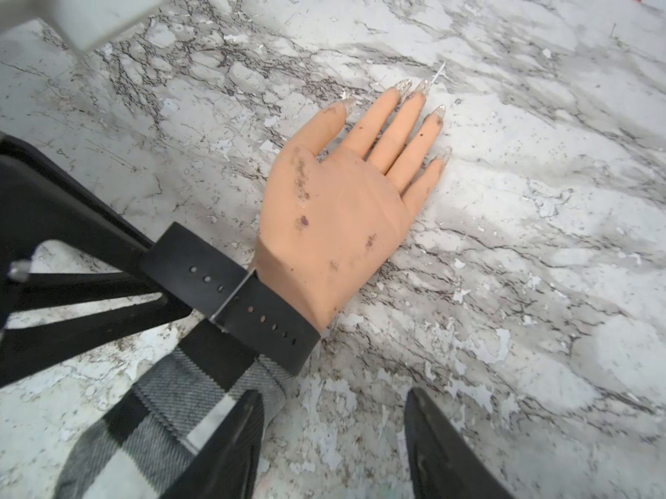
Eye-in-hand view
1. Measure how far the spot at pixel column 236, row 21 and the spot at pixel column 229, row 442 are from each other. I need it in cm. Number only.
31.9
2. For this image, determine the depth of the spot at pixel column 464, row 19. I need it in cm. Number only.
28.4
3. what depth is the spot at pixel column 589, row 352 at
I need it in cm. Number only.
17.3
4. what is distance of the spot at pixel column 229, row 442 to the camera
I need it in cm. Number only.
7.2
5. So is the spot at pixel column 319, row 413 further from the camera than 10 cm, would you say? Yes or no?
Yes.
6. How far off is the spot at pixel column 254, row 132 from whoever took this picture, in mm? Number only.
216
